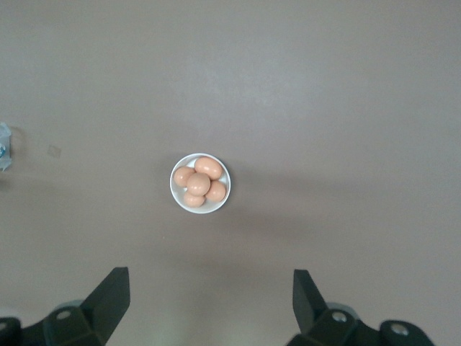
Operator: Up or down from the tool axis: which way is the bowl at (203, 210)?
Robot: Down.
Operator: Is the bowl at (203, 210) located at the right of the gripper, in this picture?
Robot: No.
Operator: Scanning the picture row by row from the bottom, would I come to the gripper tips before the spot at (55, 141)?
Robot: Yes.
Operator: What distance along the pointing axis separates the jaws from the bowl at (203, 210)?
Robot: About 0.388m.
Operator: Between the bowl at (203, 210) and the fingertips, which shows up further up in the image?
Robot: The bowl at (203, 210).
